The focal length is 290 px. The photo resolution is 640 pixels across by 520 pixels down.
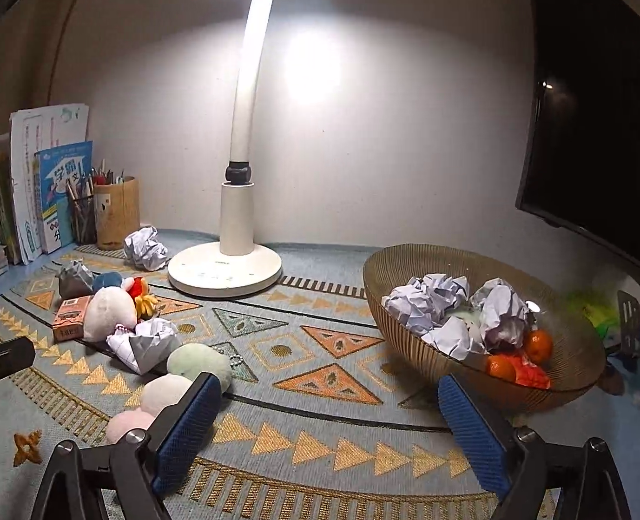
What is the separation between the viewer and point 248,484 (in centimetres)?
12.5

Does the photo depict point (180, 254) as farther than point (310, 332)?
Yes

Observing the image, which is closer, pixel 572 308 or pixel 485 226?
pixel 572 308

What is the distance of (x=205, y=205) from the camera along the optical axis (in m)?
0.463

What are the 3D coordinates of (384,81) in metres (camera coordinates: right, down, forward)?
(0.090, -0.265, 0.354)

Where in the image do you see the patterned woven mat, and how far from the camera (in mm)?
(325,478), 136 mm

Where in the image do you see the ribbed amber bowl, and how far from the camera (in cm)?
(423, 357), 16.8 cm

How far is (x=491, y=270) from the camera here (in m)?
0.341

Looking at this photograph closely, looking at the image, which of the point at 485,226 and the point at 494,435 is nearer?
the point at 494,435

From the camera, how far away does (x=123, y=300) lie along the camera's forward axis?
0.222m

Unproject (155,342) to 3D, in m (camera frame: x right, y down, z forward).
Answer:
(-0.121, 0.057, 0.180)

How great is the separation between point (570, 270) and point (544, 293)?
0.207 m

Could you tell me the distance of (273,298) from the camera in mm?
332

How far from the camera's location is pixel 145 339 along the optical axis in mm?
181

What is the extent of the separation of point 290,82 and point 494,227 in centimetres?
38.5

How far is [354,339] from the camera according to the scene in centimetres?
27.5

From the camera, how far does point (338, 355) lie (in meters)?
0.249

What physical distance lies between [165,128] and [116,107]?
0.533 feet

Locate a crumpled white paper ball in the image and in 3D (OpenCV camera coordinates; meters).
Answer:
(146,343), at (-0.131, 0.058, 0.180)

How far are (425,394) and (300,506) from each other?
0.458 feet

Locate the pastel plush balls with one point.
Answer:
(172,394)
